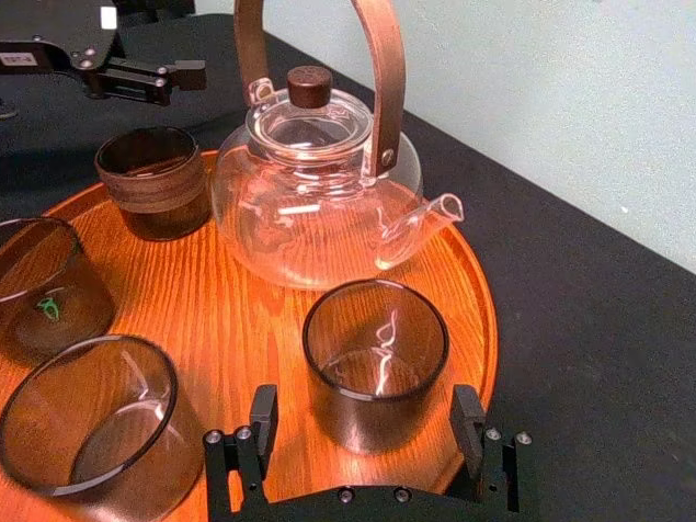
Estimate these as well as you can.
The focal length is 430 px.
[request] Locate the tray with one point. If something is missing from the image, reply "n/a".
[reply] (x=250, y=317)
